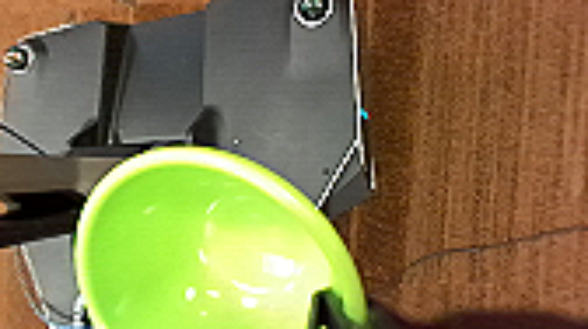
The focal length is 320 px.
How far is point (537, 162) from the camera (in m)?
0.624
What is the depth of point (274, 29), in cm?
44.3
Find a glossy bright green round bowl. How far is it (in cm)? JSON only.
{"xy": [211, 250], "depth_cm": 16.6}
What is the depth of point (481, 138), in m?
0.644
